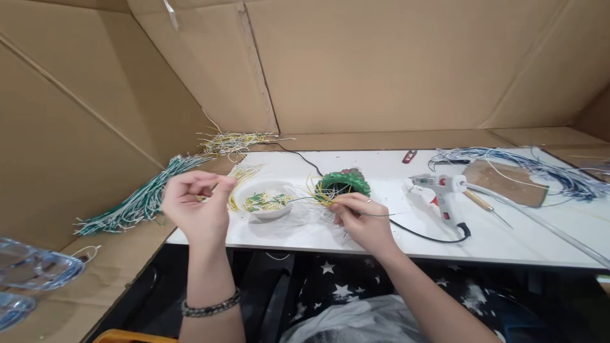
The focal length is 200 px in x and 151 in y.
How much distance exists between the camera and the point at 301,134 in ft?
2.599

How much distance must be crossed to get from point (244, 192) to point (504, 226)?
1.557 ft

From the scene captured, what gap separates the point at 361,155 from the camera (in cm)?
58.9

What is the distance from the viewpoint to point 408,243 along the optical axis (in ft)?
0.960

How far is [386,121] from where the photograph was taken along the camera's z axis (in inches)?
28.95

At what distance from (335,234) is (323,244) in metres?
0.031

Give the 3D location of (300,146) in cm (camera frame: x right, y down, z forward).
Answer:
(-1.3, -10.4, 66.9)

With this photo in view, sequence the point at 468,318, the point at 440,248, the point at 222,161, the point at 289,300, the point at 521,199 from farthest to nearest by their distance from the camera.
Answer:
the point at 222,161, the point at 289,300, the point at 521,199, the point at 440,248, the point at 468,318

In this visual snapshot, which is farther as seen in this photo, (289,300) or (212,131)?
(212,131)

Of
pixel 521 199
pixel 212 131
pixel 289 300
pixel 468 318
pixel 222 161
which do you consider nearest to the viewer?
pixel 468 318

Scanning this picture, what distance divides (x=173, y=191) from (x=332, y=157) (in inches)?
17.13

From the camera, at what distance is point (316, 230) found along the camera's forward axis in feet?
1.111

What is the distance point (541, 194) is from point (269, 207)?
0.513 m

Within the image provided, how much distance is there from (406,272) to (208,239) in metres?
0.252

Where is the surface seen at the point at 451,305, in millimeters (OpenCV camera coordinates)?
(177, 216, 215)

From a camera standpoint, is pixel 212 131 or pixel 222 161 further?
pixel 212 131

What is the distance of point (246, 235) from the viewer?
1.133 feet

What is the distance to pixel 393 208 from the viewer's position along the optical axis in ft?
1.219

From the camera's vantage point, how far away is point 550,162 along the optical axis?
17.44 inches

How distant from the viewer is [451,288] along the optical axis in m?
0.371

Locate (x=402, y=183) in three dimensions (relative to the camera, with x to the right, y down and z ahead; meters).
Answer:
(0.221, 0.035, 0.442)

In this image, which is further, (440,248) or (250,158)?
(250,158)

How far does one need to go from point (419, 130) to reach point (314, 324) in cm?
79.4
